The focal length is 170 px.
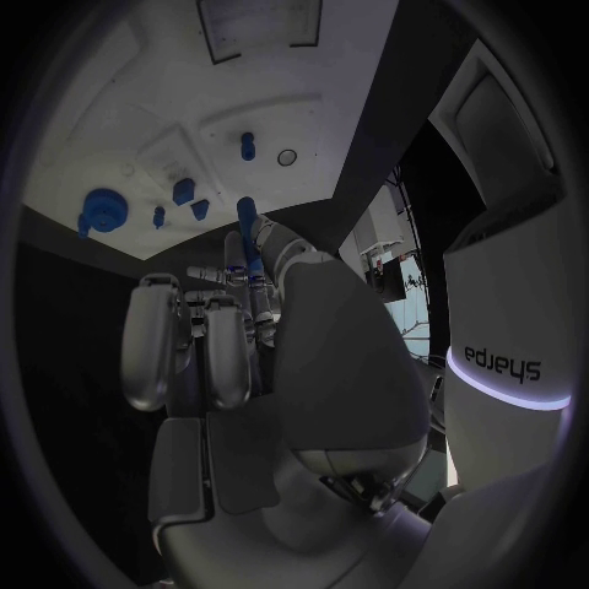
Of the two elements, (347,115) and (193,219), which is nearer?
(347,115)

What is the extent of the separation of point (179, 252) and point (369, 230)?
5.353ft

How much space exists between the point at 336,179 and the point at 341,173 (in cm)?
1.4

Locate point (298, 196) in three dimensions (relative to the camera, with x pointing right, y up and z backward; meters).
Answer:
(0.014, 0.125, -0.250)

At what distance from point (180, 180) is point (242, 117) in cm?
9.2

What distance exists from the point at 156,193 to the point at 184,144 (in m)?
0.073

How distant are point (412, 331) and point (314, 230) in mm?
3831

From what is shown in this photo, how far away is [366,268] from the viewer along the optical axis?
1.743 meters

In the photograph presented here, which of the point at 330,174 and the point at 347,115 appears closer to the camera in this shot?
the point at 347,115

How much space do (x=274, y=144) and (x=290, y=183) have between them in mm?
70

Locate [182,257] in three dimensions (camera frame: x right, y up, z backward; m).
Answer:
(-0.240, 0.065, -0.319)

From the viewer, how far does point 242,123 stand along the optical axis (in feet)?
0.372

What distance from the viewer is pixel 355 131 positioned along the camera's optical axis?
5.88 inches

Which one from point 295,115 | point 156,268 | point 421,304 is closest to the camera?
point 295,115

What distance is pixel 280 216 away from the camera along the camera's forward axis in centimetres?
29.8

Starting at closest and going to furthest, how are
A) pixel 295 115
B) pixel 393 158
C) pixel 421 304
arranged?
pixel 295 115 → pixel 393 158 → pixel 421 304

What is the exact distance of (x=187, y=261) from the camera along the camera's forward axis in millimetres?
347

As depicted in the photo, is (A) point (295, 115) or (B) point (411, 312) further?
(B) point (411, 312)

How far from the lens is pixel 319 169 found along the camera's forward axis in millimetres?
203

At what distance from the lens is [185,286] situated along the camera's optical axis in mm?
507

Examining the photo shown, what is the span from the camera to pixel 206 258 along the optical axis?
36.5cm

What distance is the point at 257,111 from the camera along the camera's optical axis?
10.7cm

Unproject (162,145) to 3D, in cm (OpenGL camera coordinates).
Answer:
(-11.7, 10.9, -10.1)
